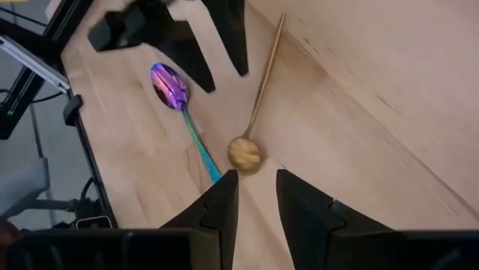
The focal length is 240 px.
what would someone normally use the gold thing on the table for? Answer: stirring or scooping food
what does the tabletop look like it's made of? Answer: it looks like light-coloured wood.
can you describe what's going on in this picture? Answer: a wooden tabletop is seen from a gripper camera, with two long-handled spoons lying on it, one gold and one with a shiny purple and teal finish. black gripper fingers show at the bottom, and another pair of dark fingers reaches in from the top. off the table's edge on the left there's a grey floor with some cables and equipment.
